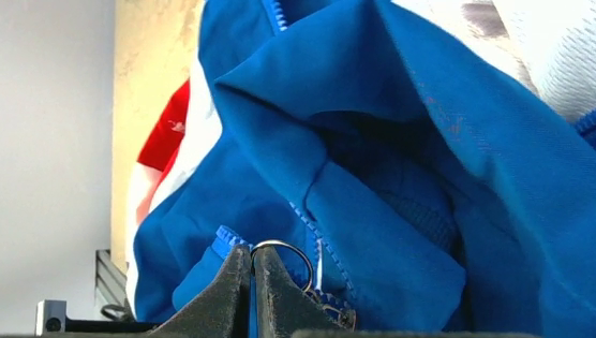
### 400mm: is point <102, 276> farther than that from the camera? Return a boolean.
true

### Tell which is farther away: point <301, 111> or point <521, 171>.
point <301, 111>

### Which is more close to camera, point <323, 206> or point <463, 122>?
point <463, 122>

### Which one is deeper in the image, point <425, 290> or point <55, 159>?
point <55, 159>

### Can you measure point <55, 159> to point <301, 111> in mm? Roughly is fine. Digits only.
666

